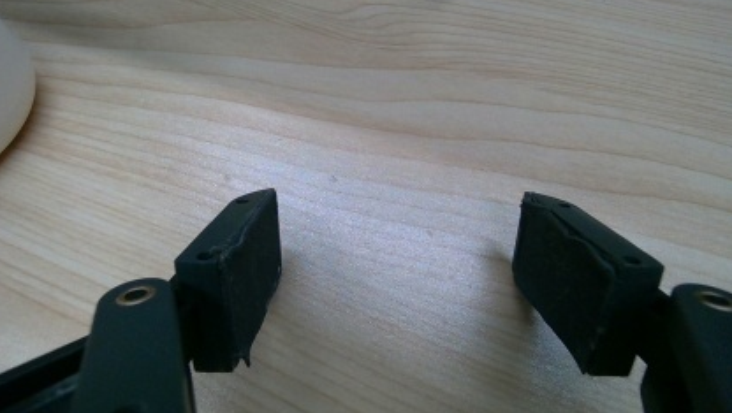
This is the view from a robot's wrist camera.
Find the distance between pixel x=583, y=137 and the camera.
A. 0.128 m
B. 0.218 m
A

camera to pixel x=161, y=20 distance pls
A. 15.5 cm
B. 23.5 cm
A

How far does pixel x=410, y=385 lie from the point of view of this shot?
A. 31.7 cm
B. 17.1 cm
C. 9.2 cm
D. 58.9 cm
C

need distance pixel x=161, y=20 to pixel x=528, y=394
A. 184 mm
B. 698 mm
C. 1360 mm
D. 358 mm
A

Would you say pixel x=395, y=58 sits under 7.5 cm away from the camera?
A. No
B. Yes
A

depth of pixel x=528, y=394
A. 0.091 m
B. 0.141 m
A

